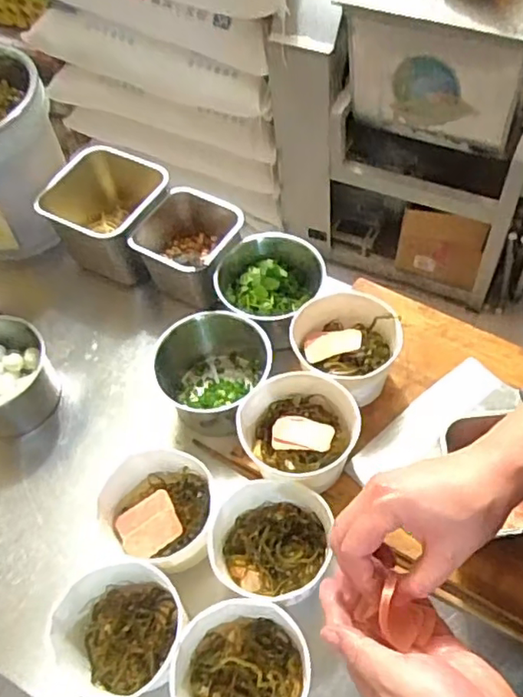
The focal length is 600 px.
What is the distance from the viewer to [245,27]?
1.506 metres

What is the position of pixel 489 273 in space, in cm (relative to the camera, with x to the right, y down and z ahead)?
(65.9, -20.8, 171.8)

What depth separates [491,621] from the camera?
0.550 meters

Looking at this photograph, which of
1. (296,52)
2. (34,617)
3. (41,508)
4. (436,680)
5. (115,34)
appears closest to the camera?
(436,680)

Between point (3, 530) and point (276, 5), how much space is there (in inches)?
48.97

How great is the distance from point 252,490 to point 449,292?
141.1cm

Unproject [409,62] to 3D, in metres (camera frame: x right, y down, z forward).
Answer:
(0.324, -0.605, 1.354)

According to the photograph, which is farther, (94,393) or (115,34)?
(115,34)

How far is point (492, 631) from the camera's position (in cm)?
54.4

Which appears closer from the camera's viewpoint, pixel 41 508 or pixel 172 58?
pixel 41 508

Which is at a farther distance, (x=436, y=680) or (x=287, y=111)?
(x=287, y=111)

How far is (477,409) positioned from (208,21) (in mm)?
1269

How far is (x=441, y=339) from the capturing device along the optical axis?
2.421ft

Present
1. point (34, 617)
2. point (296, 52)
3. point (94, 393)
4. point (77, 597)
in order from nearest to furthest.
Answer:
point (77, 597), point (34, 617), point (94, 393), point (296, 52)

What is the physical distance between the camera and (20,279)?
90.5 cm

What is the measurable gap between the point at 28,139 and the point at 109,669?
0.629m

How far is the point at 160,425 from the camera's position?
2.375ft

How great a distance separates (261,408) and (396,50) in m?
1.067

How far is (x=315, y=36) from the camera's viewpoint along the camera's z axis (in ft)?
4.693

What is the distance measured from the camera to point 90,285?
921 mm

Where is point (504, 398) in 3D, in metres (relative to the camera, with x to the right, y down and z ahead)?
(0.279, 0.059, 0.666)

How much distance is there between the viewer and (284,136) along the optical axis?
1.644 meters

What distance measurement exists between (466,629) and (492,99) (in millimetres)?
1379
